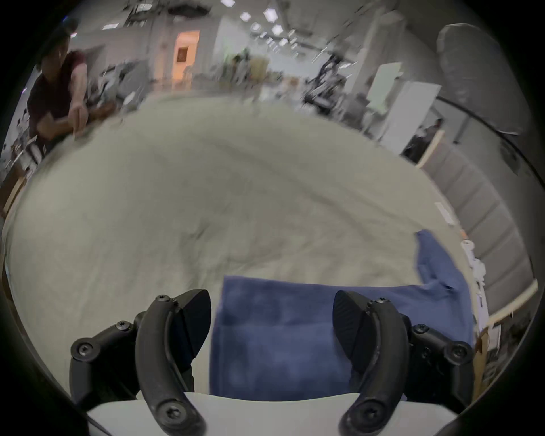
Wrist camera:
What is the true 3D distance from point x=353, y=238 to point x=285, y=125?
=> 15.2 inches
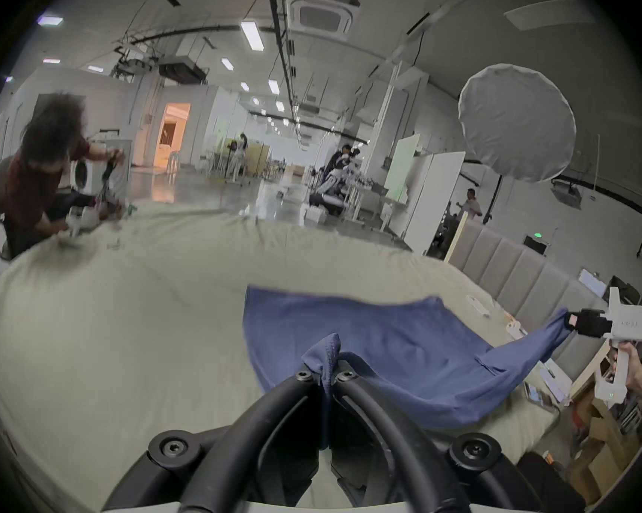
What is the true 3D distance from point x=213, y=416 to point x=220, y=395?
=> 1.3 inches
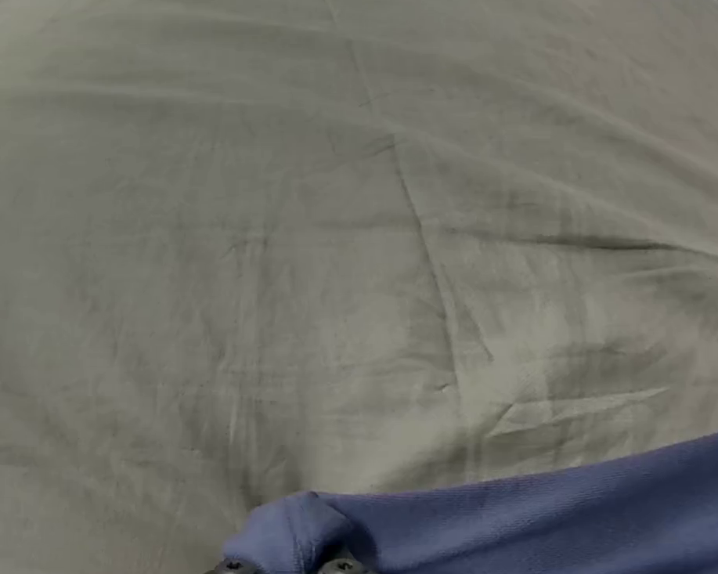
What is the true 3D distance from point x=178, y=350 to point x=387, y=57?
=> 7.0 inches
